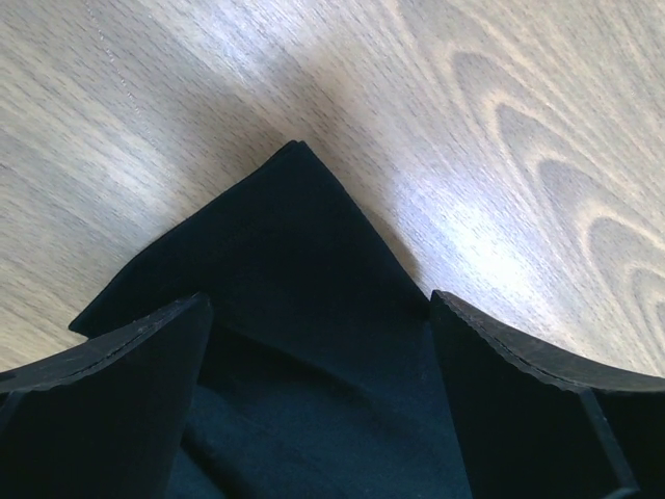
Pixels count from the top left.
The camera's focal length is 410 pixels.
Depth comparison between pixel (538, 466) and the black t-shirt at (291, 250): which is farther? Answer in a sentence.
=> The more distant is the black t-shirt at (291, 250).
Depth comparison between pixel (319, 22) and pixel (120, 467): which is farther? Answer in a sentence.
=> The more distant is pixel (319, 22).
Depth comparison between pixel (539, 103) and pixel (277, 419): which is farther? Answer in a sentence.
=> The more distant is pixel (277, 419).
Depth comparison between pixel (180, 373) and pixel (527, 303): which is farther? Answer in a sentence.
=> The more distant is pixel (527, 303).
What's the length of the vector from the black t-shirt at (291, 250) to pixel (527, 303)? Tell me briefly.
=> ~4.0 inches
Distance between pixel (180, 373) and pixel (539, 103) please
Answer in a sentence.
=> I'd say 5.9 inches.
